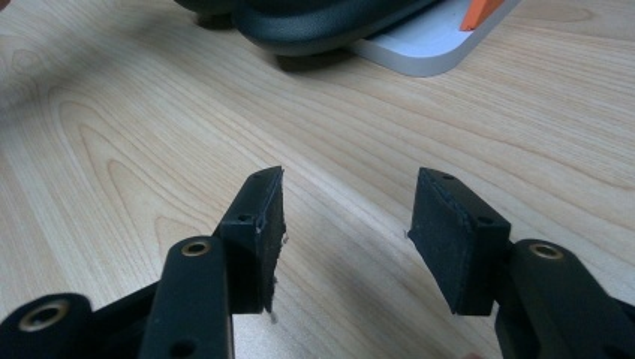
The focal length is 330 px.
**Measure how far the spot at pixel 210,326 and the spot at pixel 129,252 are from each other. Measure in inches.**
4.9

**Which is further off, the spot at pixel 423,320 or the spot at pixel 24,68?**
spot at pixel 24,68

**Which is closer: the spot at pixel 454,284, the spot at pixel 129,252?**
spot at pixel 454,284

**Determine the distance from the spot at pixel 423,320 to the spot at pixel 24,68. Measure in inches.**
13.6

